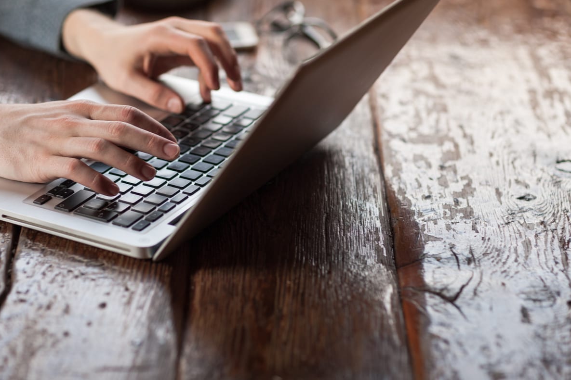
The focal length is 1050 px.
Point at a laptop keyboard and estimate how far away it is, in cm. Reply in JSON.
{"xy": [172, 176], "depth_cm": 81.1}
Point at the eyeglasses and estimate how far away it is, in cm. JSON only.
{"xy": [296, 24], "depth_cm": 115.8}
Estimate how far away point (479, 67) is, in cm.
108.4
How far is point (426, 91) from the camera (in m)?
1.02
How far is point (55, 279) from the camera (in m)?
0.73
